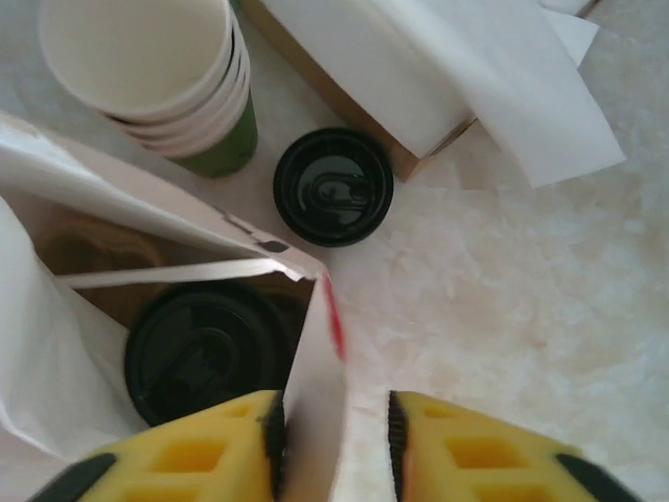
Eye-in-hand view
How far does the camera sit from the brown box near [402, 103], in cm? 29.6 cm
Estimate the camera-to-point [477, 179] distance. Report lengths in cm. 34.5 cm
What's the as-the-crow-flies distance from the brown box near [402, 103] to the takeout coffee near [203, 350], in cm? 21.6 cm
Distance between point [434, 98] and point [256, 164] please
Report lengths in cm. 14.9 cm
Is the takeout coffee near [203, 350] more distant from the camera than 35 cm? no
